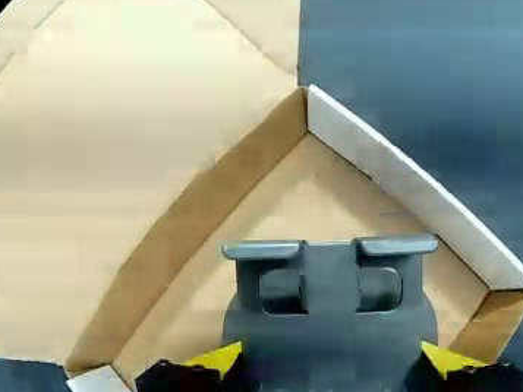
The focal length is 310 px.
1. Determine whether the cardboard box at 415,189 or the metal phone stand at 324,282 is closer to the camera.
the metal phone stand
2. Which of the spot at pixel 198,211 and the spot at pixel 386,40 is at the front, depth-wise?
the spot at pixel 198,211
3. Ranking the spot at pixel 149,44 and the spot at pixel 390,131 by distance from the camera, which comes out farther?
the spot at pixel 390,131
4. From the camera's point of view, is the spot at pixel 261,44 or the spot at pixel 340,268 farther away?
the spot at pixel 261,44
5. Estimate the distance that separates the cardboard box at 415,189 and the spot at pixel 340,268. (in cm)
6.4 centimeters
